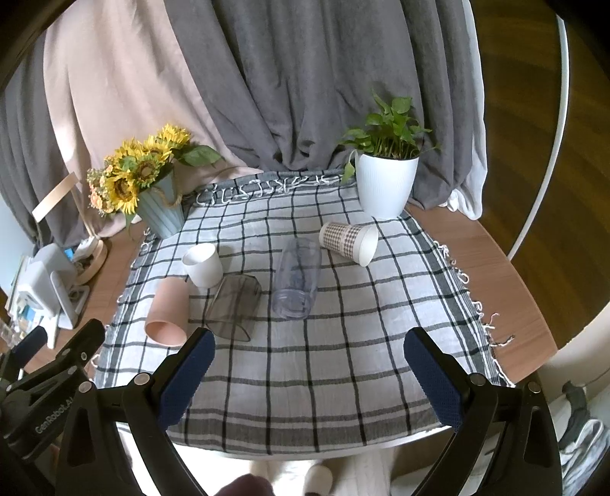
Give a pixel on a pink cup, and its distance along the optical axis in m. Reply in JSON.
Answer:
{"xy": [168, 309], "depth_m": 0.316}

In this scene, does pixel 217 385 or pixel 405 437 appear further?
pixel 217 385

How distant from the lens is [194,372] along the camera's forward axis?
81 millimetres

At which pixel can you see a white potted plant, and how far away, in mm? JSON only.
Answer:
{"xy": [387, 183], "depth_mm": 447}

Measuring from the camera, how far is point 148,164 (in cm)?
37.0

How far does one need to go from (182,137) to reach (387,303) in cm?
56.1

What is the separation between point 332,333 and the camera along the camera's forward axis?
1.120 ft

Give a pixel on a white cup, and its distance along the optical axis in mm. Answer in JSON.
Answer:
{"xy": [203, 264], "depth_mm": 375}

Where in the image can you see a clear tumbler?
(296, 282)

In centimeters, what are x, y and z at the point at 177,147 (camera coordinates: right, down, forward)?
(-30.6, -26.7, 43.6)

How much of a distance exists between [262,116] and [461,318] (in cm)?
61.0

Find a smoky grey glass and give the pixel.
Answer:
(235, 307)

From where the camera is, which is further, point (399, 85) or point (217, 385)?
point (399, 85)

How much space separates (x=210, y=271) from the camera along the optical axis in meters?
0.393

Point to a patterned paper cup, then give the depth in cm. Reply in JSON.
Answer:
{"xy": [349, 237], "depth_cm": 40.1}

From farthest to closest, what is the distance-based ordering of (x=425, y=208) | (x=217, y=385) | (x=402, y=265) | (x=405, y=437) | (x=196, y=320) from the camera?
1. (x=425, y=208)
2. (x=402, y=265)
3. (x=196, y=320)
4. (x=217, y=385)
5. (x=405, y=437)

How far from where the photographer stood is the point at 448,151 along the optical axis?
417mm

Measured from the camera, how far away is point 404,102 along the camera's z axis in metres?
0.392

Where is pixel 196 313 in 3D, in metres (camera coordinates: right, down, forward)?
(-0.200, 0.093, 0.381)

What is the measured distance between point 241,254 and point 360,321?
0.901 ft

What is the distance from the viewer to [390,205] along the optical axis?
493mm

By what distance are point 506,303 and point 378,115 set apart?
0.439 m

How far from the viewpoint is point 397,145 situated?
0.431 m
